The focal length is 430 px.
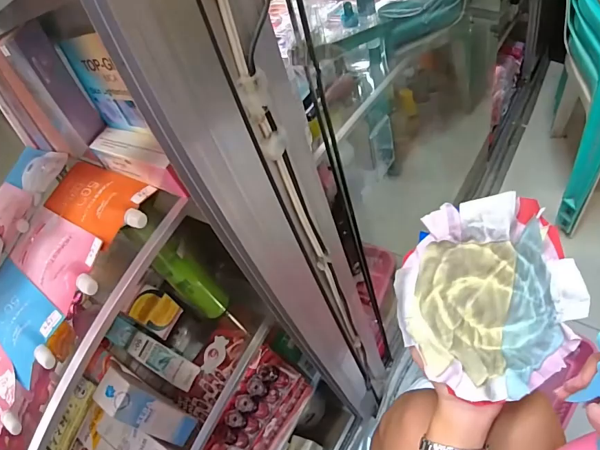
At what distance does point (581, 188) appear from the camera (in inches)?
29.73

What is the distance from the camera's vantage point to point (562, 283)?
0.27 m

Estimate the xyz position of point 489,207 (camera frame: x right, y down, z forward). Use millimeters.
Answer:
(143, -16, 301)

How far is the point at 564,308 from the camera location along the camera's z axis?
267 millimetres

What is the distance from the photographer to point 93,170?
378 mm

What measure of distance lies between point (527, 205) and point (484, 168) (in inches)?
32.48

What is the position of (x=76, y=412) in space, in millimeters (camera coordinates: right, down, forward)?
(-296, 215, 443)

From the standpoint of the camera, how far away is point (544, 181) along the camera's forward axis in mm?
1038

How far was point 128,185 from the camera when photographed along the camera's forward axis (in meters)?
0.34

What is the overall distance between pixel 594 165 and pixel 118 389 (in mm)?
876

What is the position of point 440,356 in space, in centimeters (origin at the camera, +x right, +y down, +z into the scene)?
(9.7, 9.2, 27.6)

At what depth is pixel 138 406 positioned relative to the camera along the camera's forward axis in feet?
1.10

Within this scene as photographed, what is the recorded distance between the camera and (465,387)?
0.878 ft

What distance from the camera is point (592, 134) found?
0.67 metres
